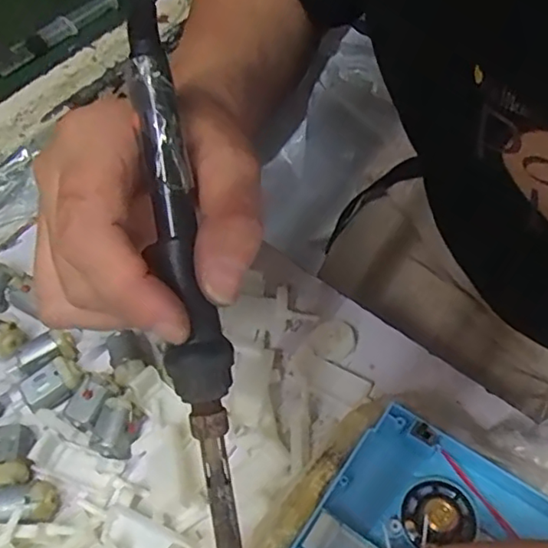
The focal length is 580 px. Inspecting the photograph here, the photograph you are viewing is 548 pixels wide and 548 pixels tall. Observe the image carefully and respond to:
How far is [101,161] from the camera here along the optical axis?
7.15 inches

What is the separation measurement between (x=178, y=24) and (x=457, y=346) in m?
0.325

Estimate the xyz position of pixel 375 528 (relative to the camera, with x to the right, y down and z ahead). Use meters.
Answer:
(0.041, 0.103, 0.235)

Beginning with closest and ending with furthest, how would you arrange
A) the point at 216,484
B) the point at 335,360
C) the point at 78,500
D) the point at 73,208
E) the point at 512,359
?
the point at 73,208, the point at 216,484, the point at 78,500, the point at 335,360, the point at 512,359

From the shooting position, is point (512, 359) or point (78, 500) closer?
point (78, 500)

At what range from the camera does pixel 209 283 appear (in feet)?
0.598

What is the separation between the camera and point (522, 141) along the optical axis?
0.228 meters

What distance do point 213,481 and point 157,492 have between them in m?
0.087

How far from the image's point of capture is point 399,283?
1.364 ft

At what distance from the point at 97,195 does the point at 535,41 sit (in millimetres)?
162

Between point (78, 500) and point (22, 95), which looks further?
point (22, 95)

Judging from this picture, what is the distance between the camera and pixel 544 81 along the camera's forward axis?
208 mm

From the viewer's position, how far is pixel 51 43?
1.521 ft

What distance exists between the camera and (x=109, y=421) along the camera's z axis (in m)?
0.277

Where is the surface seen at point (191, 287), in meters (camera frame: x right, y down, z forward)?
(-0.027, 0.004, 0.192)

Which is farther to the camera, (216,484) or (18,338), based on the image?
(18,338)

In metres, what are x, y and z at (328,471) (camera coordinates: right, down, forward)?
(0.022, 0.080, 0.237)

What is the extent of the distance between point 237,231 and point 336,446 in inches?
4.33

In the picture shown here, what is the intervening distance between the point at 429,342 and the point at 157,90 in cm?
27.5

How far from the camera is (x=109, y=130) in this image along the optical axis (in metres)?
0.189

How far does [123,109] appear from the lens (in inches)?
7.65

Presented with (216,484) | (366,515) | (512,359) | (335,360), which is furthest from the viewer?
(512,359)

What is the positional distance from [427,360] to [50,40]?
1.248ft
